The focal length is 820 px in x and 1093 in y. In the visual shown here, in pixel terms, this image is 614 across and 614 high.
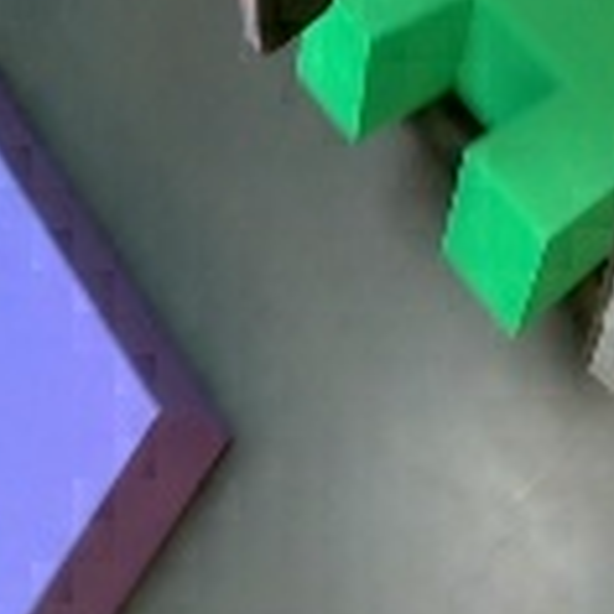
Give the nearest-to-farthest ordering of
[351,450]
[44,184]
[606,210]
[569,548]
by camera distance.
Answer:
[606,210] < [569,548] < [351,450] < [44,184]

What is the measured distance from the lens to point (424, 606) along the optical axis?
0.958 feet

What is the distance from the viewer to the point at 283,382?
1.093 ft

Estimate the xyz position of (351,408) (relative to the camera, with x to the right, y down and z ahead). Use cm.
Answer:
(1.8, 3.0, 31.8)

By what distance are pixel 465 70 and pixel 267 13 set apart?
12.0 centimetres

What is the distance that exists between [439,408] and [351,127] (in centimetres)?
9.2

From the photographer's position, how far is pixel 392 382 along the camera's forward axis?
31.3 cm

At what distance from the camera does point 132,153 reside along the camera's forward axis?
0.389 metres

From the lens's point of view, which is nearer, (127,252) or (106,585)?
(106,585)

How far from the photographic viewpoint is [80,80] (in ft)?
1.350

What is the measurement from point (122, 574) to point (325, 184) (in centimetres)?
14.3

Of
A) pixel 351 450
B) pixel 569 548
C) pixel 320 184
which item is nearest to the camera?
pixel 569 548

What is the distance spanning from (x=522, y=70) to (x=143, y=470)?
0.170 meters

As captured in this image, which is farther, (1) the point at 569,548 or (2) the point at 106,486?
(2) the point at 106,486

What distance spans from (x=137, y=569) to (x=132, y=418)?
0.219ft

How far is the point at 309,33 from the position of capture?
256 mm

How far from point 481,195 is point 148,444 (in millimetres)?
143

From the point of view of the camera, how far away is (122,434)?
0.296 metres

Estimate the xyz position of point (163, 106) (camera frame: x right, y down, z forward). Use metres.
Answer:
(-0.065, -0.069, 0.386)

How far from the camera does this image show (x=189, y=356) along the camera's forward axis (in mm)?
355

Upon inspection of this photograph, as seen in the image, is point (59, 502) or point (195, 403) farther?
point (195, 403)

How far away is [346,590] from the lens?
306 millimetres

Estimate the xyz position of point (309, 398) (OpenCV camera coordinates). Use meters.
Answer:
(0.002, 0.027, 0.327)
